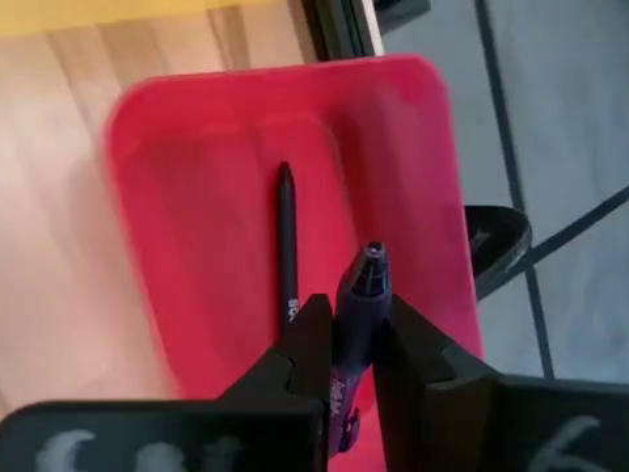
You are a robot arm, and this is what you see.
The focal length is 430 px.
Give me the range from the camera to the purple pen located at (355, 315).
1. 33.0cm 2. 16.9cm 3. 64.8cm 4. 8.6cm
4. 8.6cm
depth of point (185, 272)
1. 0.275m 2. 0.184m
2. 0.184m
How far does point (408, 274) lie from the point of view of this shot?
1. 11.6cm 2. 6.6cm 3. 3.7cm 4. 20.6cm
4. 20.6cm
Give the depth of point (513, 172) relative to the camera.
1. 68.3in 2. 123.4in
1. 68.3in
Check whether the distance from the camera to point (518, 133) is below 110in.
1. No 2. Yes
2. Yes
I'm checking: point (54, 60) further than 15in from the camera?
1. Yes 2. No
2. No
